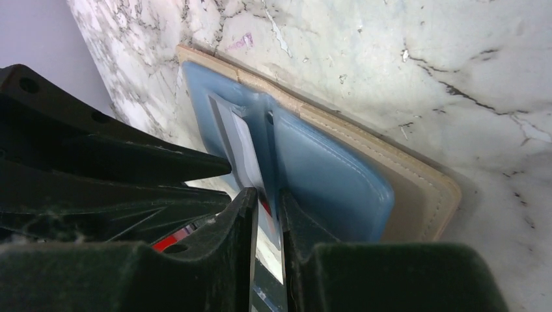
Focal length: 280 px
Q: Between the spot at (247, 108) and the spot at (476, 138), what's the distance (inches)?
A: 4 in.
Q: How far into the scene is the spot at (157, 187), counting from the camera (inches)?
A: 6 in.
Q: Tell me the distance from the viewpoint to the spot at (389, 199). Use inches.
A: 3 in.
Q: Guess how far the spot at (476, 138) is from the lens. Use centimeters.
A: 7 cm.
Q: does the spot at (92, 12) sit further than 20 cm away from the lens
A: Yes.
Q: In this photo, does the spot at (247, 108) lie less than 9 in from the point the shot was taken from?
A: Yes.
